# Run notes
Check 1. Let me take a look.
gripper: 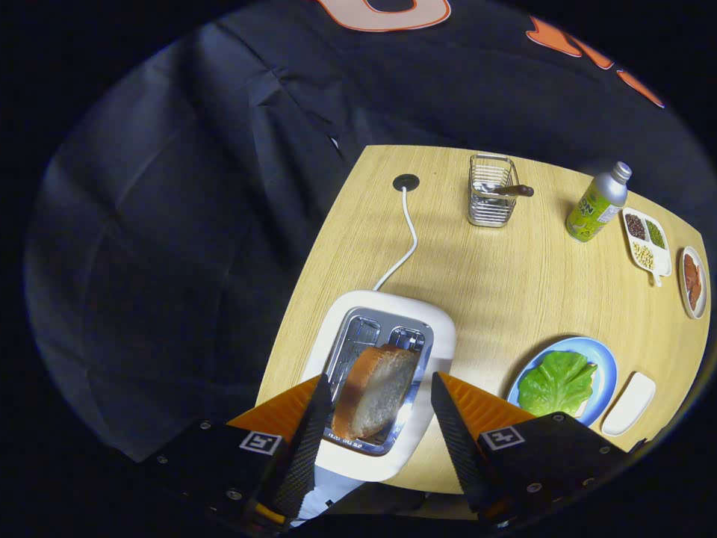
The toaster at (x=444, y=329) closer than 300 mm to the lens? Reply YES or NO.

YES

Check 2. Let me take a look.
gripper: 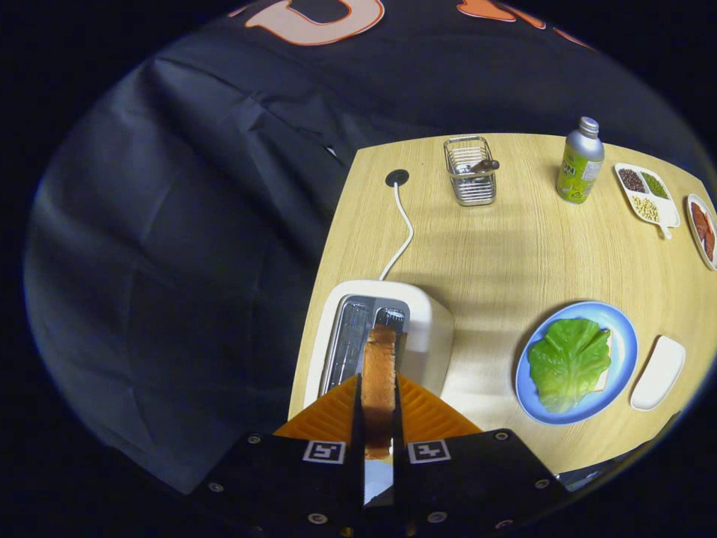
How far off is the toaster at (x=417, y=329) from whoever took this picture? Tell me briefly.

The scene depth at the toaster at (x=417, y=329) is 210 mm.

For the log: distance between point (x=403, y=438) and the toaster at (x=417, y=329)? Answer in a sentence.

The Euclidean distance from point (x=403, y=438) to the toaster at (x=417, y=329) measures 144 mm.

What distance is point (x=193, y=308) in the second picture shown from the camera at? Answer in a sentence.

The camera sees point (x=193, y=308) in the second picture shown at a depth of 548 mm.

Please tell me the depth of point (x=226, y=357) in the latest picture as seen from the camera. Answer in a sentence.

The depth of point (x=226, y=357) in the latest picture is 609 mm.

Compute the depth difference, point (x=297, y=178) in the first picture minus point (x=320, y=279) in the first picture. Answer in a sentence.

Point (x=297, y=178) in the first picture is farther from the camera than point (x=320, y=279) in the first picture by 313 mm.

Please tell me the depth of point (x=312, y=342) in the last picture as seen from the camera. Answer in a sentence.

The distance between the lens and point (x=312, y=342) in the last picture is 472 mm.

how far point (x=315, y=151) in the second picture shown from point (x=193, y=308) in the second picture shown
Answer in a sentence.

The distance from point (x=315, y=151) in the second picture shown to point (x=193, y=308) in the second picture shown is 690 mm.

